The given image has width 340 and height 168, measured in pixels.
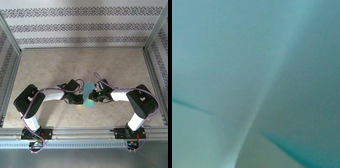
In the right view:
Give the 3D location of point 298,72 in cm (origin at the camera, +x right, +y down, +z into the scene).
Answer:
(1.1, -0.3, 6.4)

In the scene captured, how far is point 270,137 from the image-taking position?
0.243ft

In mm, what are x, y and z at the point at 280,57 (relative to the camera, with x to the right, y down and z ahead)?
(6, -7, 66)

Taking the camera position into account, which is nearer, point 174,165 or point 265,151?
point 265,151

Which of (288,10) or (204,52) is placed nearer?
(288,10)

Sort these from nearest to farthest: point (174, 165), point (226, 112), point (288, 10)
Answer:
point (288, 10)
point (226, 112)
point (174, 165)

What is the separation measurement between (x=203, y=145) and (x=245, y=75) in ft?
0.13

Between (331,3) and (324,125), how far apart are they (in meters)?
0.03

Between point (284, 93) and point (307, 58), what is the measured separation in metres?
0.01

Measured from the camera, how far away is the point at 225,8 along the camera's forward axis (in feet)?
0.24

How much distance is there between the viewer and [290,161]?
7.1 cm

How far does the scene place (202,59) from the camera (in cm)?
8.5

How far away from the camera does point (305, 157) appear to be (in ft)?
0.22

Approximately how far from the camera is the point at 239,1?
0.230 feet

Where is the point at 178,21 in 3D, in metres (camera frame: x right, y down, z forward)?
(-0.029, -0.023, 0.088)

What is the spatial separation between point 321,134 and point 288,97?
0.01 meters

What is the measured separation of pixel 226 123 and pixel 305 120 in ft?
0.10

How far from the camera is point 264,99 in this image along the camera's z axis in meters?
0.07

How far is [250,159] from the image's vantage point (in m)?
0.08

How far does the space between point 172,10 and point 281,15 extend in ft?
0.15

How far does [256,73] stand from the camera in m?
0.07

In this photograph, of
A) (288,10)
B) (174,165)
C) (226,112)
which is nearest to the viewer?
(288,10)
